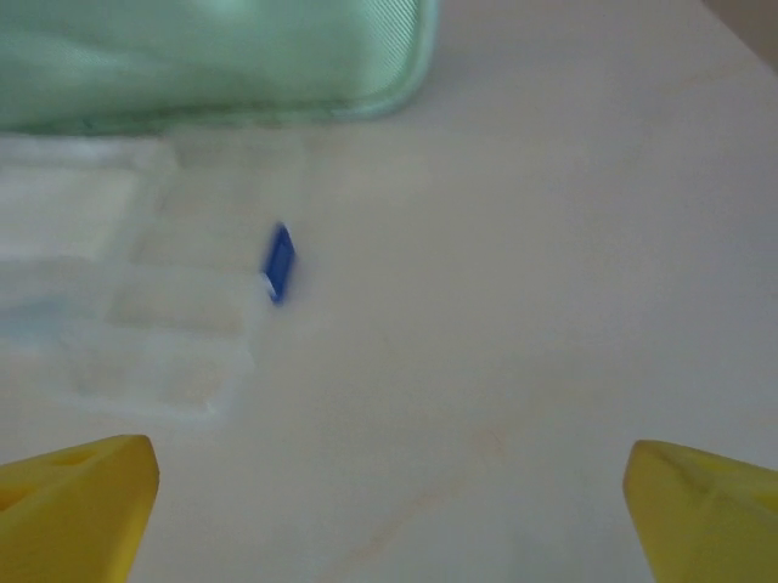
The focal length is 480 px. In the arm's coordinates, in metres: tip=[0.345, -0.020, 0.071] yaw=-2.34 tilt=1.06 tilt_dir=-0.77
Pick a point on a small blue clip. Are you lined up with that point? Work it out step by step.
Small blue clip: at (278, 260)
Going straight down, the gripper lands at: (393, 512)
Offset right in the picture ≈ -0.042 m
Offset up in the picture ≈ 0.084 m
Picture right, in the arm's axes = (cos(yaw), sin(yaw)) = (cos(-2.34), sin(-2.34)) = (-0.696, -0.718)
Picture up, in the arm's axes = (-sin(yaw), cos(yaw)) = (0.718, -0.696)
Move = offset right × picture right + offset up × picture up = -0.042 × (-0.696, -0.718) + 0.084 × (0.718, -0.696) = (0.090, -0.028) m
Goal = tip + move = (0.345, -0.020) + (0.090, -0.028) = (0.435, -0.048) m
Distance to move = √(0.090² + (-0.028)²) = 0.094 m
Lined up (within 0.02 m)? 0.094 ≥ 0.02, so no
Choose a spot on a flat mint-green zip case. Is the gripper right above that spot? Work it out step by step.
Flat mint-green zip case: at (219, 61)
Going straight down, the gripper lands at: (393, 512)
Offset right in the picture ≈ -0.078 m
Offset up in the picture ≈ 0.177 m
Picture right, in the arm's axes = (cos(yaw), sin(yaw)) = (cos(-2.34), sin(-2.34)) = (-0.696, -0.718)
Picture up, in the arm's axes = (-sin(yaw), cos(yaw)) = (0.718, -0.696)
Move = offset right × picture right + offset up × picture up = -0.078 × (-0.696, -0.718) + 0.177 × (0.718, -0.696) = (0.181, -0.067) m
Goal = tip + move = (0.345, -0.020) + (0.181, -0.067) = (0.526, -0.087) m
Distance to move = √(0.181² + (-0.067)²) = 0.193 m
Lined up (within 0.02 m)? 0.193 ≥ 0.02, so no
